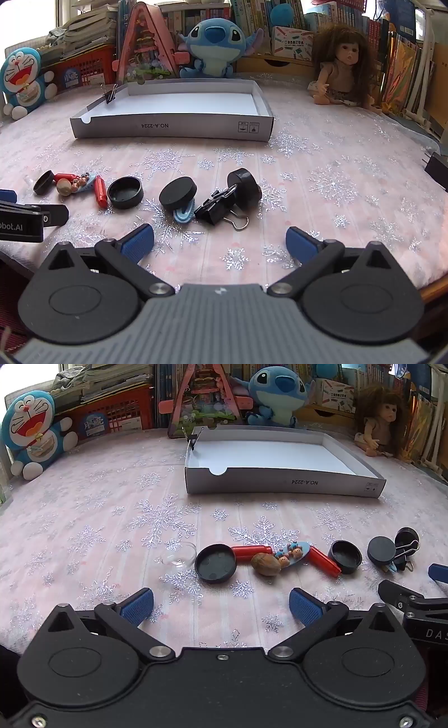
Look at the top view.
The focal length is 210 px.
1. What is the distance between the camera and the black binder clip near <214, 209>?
Approx. 16.0cm
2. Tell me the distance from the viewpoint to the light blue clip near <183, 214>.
Approx. 16.1cm
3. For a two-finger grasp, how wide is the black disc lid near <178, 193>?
Approx. 3.2cm
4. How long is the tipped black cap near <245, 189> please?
Approx. 3.4cm
